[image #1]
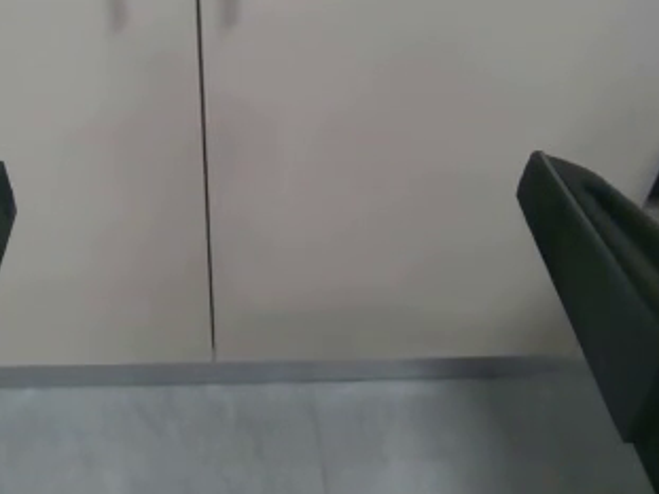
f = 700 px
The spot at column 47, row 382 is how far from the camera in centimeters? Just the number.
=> 81.8
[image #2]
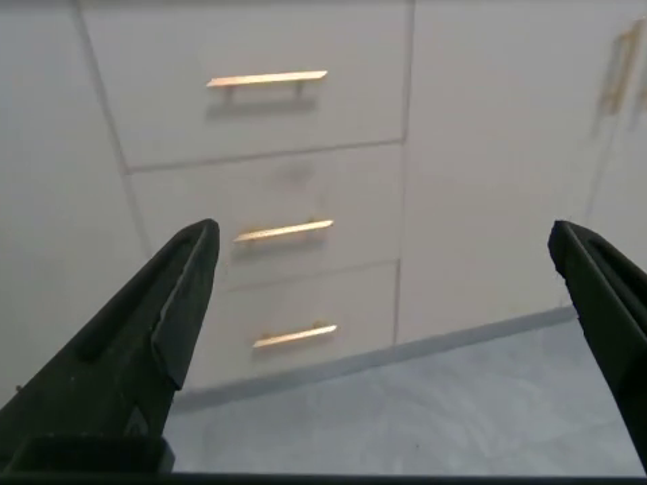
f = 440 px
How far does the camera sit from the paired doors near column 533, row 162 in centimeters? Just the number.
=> 75.4
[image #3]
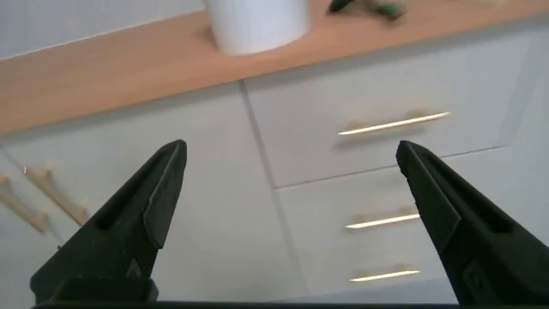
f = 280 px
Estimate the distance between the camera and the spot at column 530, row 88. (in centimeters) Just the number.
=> 38.9
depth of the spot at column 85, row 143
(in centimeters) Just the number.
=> 39.9
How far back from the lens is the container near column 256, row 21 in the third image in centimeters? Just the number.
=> 34.6
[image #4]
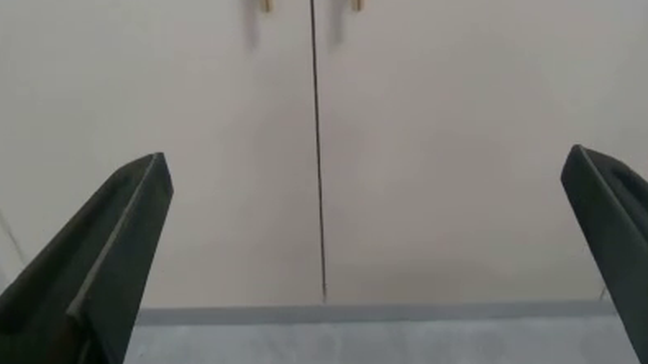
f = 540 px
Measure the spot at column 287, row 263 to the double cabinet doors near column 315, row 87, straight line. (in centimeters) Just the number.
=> 26.4
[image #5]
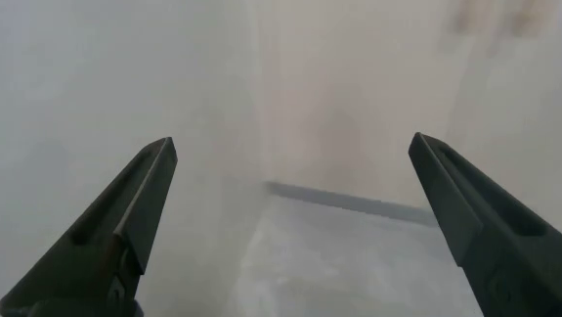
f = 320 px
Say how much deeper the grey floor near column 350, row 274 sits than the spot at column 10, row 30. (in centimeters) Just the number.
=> 55.4
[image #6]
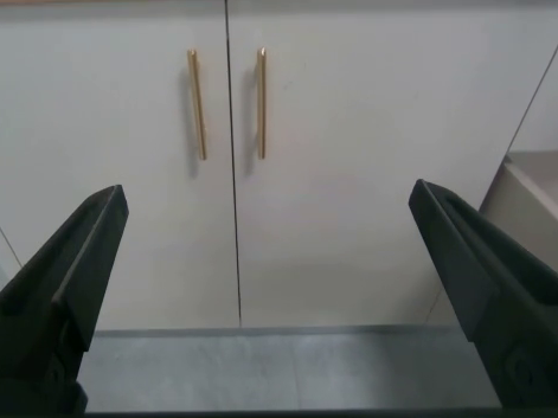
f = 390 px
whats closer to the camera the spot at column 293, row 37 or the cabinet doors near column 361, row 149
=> spot at column 293, row 37
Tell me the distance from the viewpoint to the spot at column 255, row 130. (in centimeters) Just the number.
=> 52.1
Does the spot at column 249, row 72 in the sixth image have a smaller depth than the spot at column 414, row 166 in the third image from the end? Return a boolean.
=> True
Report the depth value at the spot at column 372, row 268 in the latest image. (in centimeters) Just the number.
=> 73.1
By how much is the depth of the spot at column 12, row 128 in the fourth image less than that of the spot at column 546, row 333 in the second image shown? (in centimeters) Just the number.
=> 40.6
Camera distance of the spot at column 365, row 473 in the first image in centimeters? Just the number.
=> 80.7
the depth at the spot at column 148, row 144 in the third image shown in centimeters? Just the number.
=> 40.5
